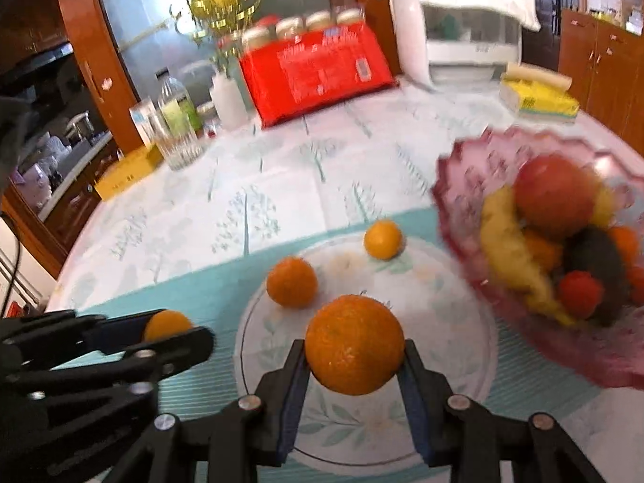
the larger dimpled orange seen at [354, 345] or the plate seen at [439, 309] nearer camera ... larger dimpled orange
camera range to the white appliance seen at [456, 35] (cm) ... 39.0
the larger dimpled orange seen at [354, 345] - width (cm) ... 3.7
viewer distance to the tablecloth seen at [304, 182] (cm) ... 34.4
